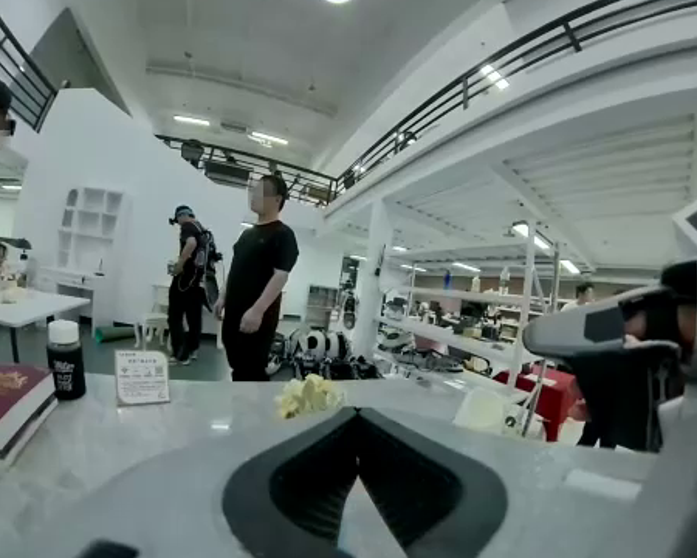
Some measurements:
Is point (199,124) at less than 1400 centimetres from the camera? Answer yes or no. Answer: yes
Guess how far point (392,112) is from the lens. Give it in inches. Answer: 177 inches
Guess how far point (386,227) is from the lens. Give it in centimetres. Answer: 320 centimetres
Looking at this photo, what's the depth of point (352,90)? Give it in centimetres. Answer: 506 centimetres
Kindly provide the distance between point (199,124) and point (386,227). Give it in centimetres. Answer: 749 centimetres
